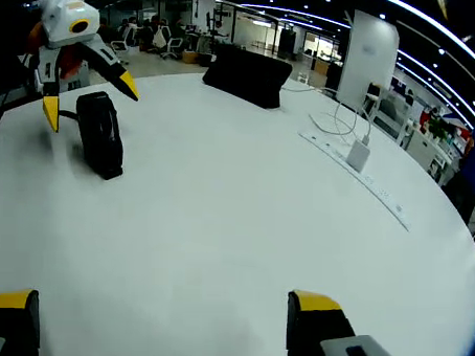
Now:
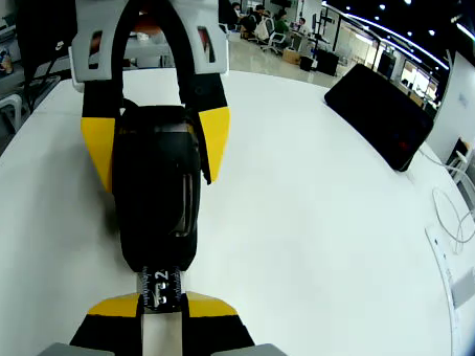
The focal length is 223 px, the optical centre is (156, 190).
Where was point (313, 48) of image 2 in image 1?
[210, 44]
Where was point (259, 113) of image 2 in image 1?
[152, 100]
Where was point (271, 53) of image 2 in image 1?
[171, 59]
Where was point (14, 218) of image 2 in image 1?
[15, 182]
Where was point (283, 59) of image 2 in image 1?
[182, 61]
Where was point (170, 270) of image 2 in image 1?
[116, 164]
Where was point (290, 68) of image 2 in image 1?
[189, 68]
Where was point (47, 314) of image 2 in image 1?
[56, 210]
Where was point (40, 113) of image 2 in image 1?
[2, 133]
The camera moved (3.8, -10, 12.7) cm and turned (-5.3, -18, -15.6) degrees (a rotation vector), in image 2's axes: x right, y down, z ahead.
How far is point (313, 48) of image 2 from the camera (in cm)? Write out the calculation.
Match in image 1: (210, 44)
Lens distortion: too large to triangulate
Depth by eye ≈ 300.7 cm
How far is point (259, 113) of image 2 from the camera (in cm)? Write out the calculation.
Match in image 1: (152, 100)
Lens distortion: too large to triangulate
Depth by eye ≈ 27.9 cm
